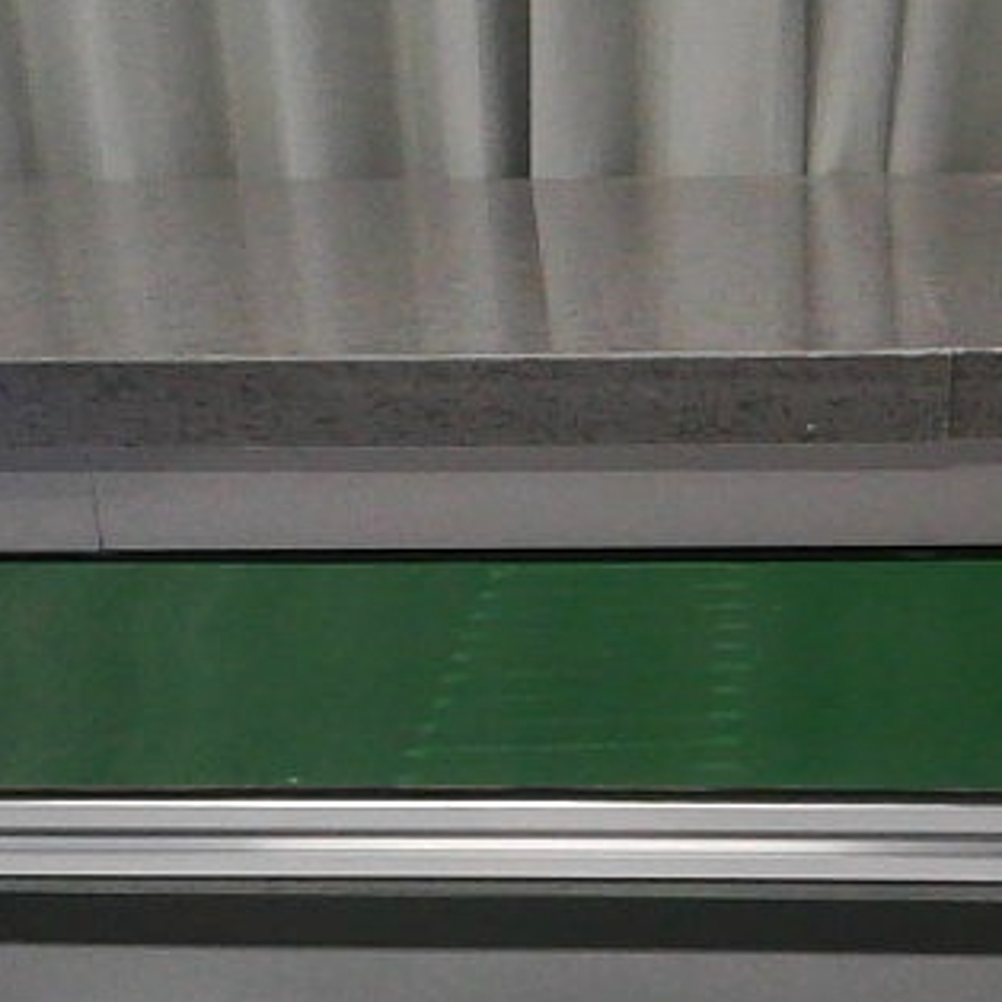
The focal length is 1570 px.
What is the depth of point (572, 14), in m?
1.193
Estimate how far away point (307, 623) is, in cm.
44.9
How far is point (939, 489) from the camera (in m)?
0.680
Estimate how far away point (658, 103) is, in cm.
123.6
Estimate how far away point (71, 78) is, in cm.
128.1
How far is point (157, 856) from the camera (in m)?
0.370
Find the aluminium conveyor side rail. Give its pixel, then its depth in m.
(489, 844), 0.367 m
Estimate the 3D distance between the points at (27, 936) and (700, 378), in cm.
34.9
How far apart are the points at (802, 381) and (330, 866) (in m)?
0.350
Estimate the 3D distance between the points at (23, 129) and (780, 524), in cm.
95.1
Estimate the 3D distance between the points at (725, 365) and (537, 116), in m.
0.669
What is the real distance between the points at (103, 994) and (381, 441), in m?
0.327
